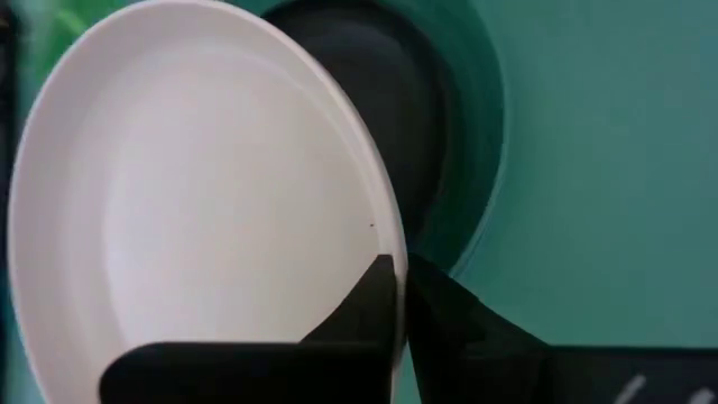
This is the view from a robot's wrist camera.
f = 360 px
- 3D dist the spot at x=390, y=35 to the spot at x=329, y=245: 14 centimetres.
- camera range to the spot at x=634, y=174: 17 centimetres.
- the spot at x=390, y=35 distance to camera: 20 centimetres.
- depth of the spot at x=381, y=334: 6 centimetres.
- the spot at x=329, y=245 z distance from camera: 13 centimetres.
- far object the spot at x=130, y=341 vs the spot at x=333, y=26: The spot at x=333, y=26.
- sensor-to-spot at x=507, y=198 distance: 19 centimetres.
